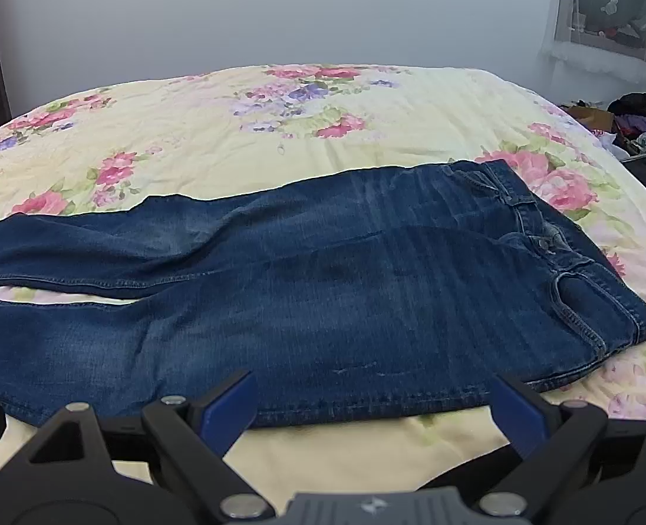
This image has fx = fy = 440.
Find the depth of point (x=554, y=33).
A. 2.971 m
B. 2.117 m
B
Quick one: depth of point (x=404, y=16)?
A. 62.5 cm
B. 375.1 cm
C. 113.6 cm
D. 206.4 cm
D
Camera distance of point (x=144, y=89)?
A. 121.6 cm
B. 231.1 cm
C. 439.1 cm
A
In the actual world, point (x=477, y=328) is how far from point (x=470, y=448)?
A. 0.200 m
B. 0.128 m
B
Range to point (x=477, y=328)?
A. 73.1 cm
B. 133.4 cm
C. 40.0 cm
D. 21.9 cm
C
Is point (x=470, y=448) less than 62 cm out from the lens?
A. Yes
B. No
A
